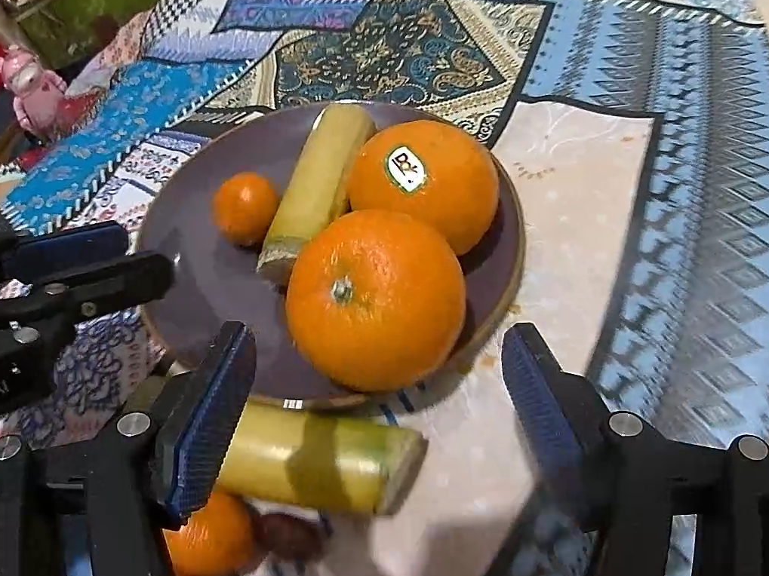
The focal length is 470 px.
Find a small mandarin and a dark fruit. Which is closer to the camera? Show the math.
Small mandarin: at (244, 207), depth ≈ 21.7 cm
Dark fruit: at (288, 534), depth ≈ 13.8 cm
Compare the depths: 13.8 < 21.7
Closer to the camera: dark fruit
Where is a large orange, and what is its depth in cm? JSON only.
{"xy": [376, 298], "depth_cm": 14.6}
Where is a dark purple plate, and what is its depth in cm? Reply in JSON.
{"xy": [186, 247], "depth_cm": 23.1}
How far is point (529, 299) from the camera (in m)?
0.191
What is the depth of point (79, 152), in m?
0.350
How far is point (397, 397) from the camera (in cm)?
17.7
